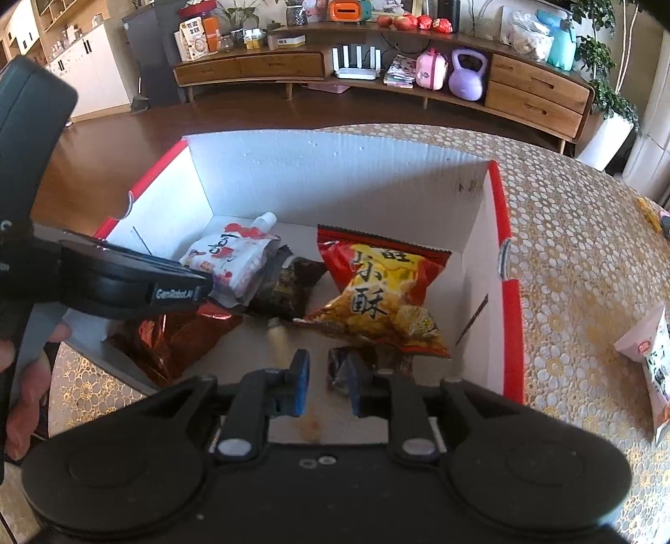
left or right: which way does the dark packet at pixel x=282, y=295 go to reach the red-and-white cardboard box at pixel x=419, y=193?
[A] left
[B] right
[B] right
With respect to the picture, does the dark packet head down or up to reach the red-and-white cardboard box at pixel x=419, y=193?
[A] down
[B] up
[B] up
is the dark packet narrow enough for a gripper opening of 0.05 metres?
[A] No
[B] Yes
[B] Yes
